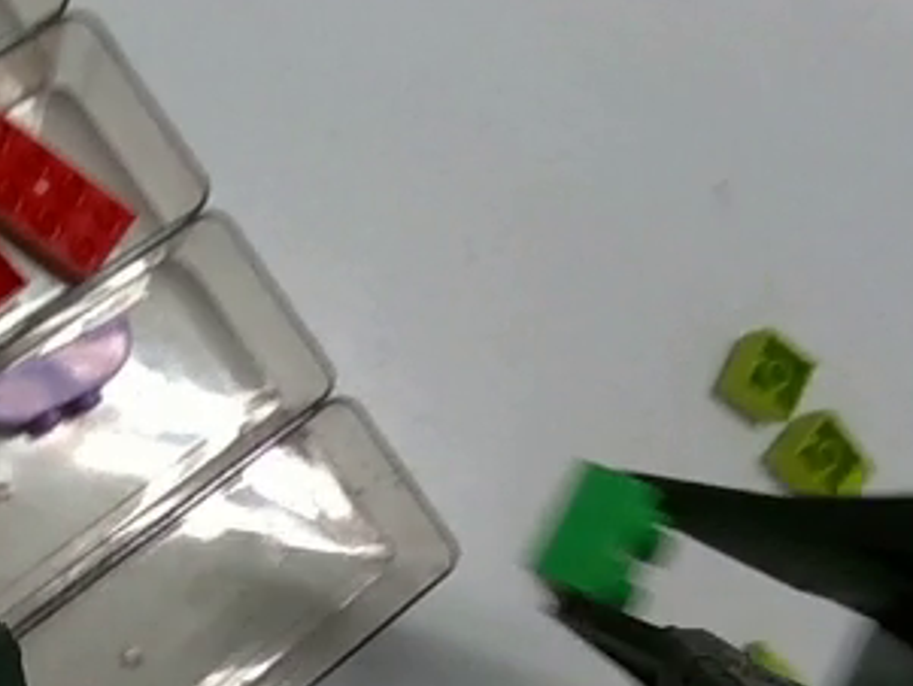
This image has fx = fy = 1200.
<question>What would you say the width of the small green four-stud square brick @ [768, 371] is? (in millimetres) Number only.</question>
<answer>39</answer>
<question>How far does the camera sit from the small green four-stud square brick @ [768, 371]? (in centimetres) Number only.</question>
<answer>54.6</answer>
